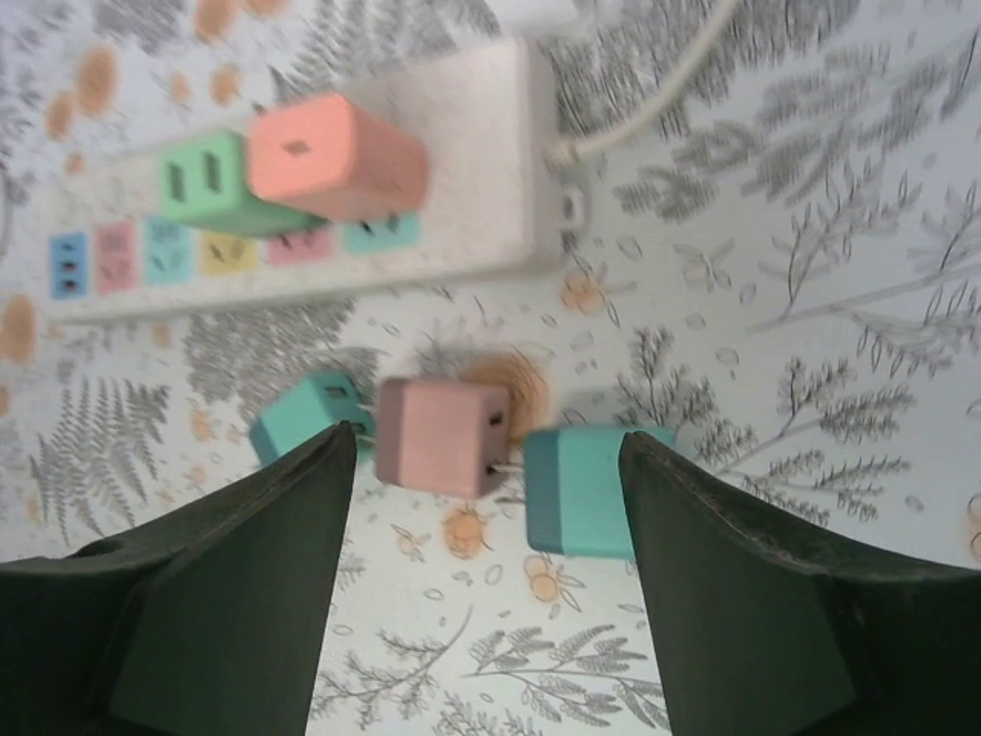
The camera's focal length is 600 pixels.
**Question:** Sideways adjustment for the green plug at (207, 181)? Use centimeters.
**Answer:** left by 9.3 cm

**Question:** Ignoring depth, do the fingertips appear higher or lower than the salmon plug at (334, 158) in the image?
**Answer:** lower

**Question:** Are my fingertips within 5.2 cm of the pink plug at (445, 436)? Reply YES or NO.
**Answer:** NO

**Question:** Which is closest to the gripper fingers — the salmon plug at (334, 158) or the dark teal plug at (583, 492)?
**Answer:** the dark teal plug

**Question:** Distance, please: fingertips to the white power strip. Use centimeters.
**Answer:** 9.6 cm

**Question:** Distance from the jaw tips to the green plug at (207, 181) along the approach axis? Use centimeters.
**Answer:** 9.1 cm

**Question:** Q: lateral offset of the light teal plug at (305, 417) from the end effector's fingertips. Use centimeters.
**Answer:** left by 7.5 cm

